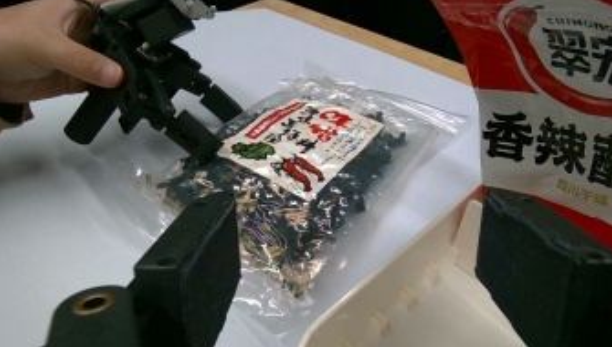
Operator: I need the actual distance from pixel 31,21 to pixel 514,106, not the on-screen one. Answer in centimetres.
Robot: 33.0 cm.
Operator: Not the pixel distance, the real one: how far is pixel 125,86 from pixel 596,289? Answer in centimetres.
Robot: 31.7 cm.
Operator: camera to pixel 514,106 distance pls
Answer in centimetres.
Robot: 20.7 cm.
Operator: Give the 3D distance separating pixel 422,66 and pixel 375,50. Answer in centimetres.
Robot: 6.8 cm.
